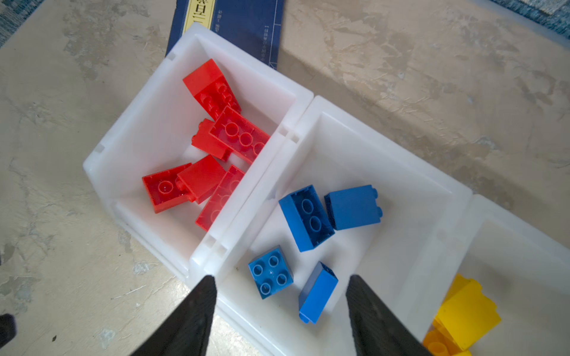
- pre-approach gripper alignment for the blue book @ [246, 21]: 4 centimetres left, 13 centimetres up
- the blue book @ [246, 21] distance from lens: 25 centimetres
